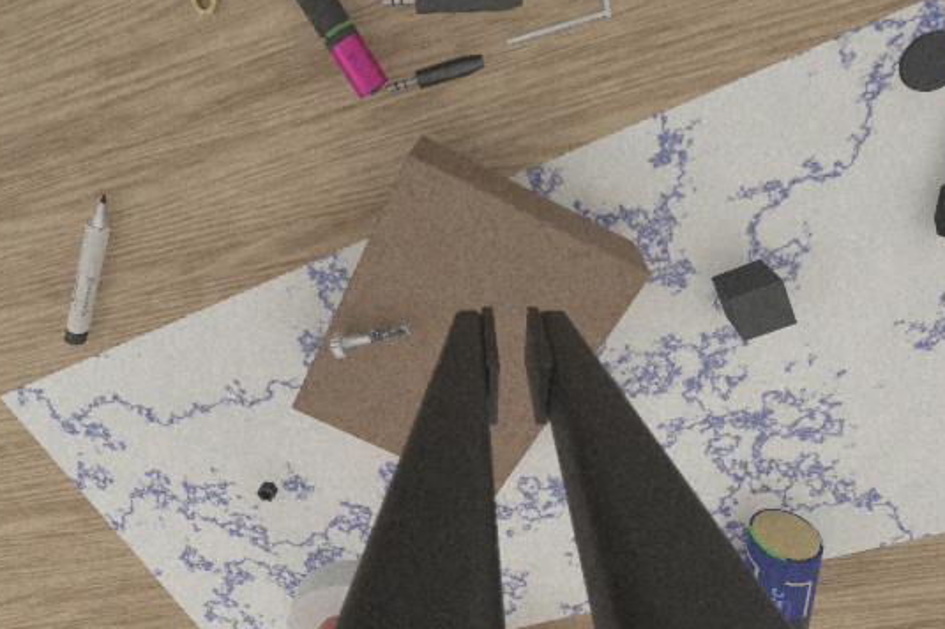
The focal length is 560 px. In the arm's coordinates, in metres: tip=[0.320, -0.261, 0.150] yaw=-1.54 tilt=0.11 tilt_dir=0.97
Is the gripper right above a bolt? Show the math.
Bolt: pixel (362, 338)
Going straight down, the gripper lands at: (509, 157)
Offset right in the picture ≈ -0.058 m
Offset up in the picture ≈ -0.065 m
Picture right, in the arm's axes = (cos(yaw), sin(yaw)) = (cos(-1.54), sin(-1.54)) = (0.031, -1.000)
Picture up, in the arm's axes = (-sin(yaw), cos(yaw)) = (1.000, 0.031)
Move = offset right × picture right + offset up × picture up = -0.058 × (0.031, -1.000) + (-0.065) × (1.000, 0.031) = (-0.067, 0.056) m
Target = tip + move = (0.320, -0.261) + (-0.067, 0.056) = (0.253, -0.205) m
Length of the move = √((-0.067)² + 0.056²) = 0.087 m
Lined up (within 0.02 m)? 0.087 ≥ 0.02, so no
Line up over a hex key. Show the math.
Hex key: pixel (571, 22)
Going straight down, the gripper lands at: (509, 157)
Offset right in the picture ≈ 0.022 m
Offset up in the picture ≈ 0.055 m
Picture right, in the arm's axes = (cos(yaw), sin(yaw)) = (cos(-1.54), sin(-1.54)) = (0.031, -1.000)
Picture up, in the arm's axes = (-sin(yaw), cos(yaw)) = (1.000, 0.031)
Move = offset right × picture right + offset up × picture up = 0.022 × (0.031, -1.000) + 0.055 × (1.000, 0.031) = (0.056, -0.020) m
Target = tip + move = (0.320, -0.261) + (0.056, -0.020) = (0.376, -0.281) m
Length of the move = √(0.056² + (-0.020)²) = 0.059 m
Lined up to begin with (within 0.02 m)? 0.059 ≥ 0.02, so no
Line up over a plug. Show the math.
Plug: pixel (440, 73)
Going straight down, the gripper lands at: (509, 157)
Offset right in the picture ≈ -0.029 m
Offset up in the picture ≈ 0.036 m
Picture right, in the arm's axes = (cos(yaw), sin(yaw)) = (cos(-1.54), sin(-1.54)) = (0.031, -1.000)
Picture up, in the arm's axes = (-sin(yaw), cos(yaw)) = (1.000, 0.031)
Move = offset right × picture right + offset up × picture up = -0.029 × (0.031, -1.000) + 0.036 × (1.000, 0.031) = (0.035, 0.030) m
Target = tip + move = (0.320, -0.261) + (0.035, 0.030) = (0.355, -0.231) m
Length of the move = √(0.035² + 0.030²) = 0.046 m
Lined up to begin with (within 0.02 m)? 0.046 ≥ 0.02, so no
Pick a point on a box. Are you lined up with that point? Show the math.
Box: pixel (454, 264)
Going straight down, the gripper lands at: (509, 157)
Offset right in the picture ≈ -0.021 m
Offset up in the picture ≈ -0.034 m
Picture right, in the arm's axes = (cos(yaw), sin(yaw)) = (cos(-1.54), sin(-1.54)) = (0.031, -1.000)
Picture up, in the arm's axes = (-sin(yaw), cos(yaw)) = (1.000, 0.031)
Move = offset right × picture right + offset up × picture up = -0.021 × (0.031, -1.000) + (-0.034) × (1.000, 0.031) = (-0.035, 0.020) m
Target = tip + move = (0.320, -0.261) + (-0.035, 0.020) = (0.285, -0.241) m
Length of the move = √((-0.035)² + 0.020²) = 0.040 m
Lined up (within 0.02 m)? 0.040 ≥ 0.02, so no
